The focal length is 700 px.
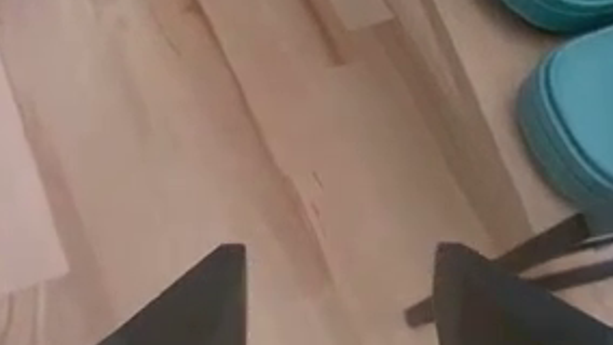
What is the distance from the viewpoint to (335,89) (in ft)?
1.58

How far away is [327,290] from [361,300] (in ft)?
0.07

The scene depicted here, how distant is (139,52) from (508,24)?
0.25 meters

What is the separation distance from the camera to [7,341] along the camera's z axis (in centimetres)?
36.7

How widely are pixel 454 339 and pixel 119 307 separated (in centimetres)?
32.2

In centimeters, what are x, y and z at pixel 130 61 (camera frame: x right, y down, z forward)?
(-11.8, -7.4, 45.5)

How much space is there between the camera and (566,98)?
0.942 feet

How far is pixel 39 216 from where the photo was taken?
1.310 feet

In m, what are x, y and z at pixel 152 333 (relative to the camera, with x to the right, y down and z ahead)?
(-0.016, 0.017, 0.073)

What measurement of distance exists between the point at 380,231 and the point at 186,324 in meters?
0.37

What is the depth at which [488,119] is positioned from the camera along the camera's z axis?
30.3 centimetres

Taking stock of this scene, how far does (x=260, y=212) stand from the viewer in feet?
1.41

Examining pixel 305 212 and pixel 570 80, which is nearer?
pixel 570 80

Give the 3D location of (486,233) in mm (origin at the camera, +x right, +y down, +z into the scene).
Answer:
(118, 40, 460)

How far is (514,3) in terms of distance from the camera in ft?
1.04

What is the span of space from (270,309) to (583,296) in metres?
0.21

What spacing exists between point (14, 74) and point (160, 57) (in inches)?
3.71

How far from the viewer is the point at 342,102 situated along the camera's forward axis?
18.82 inches

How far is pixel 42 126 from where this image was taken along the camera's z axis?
0.42m
